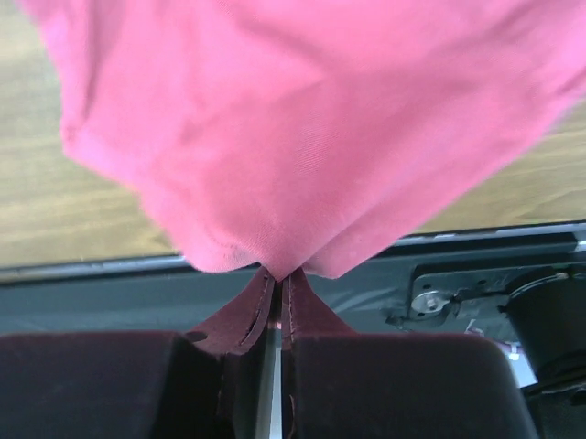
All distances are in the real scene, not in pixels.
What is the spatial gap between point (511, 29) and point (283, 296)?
146mm

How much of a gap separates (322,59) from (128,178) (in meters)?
0.12

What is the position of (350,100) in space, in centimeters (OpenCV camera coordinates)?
(2.6, -5.7, 17.0)

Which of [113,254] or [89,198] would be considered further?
[113,254]

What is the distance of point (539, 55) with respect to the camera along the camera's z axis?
0.15 m

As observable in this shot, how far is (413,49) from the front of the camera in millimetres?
157

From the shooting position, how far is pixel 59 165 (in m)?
0.20

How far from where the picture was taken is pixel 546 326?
233 mm

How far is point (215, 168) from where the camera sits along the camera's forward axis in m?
0.19

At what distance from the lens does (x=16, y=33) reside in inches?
5.97

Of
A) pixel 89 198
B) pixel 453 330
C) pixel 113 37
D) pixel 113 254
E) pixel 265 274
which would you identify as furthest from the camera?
pixel 453 330

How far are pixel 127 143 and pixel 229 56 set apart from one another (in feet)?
0.23

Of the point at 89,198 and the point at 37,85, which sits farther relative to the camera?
the point at 89,198

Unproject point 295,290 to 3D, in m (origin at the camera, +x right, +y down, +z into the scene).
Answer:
(0.000, 0.020, 0.106)

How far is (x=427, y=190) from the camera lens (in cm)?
19.9

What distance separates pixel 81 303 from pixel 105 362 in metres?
0.31

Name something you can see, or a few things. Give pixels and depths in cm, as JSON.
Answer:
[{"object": "cloth", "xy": [302, 137], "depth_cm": 18.0}]

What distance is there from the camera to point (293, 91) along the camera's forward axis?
16.9 centimetres
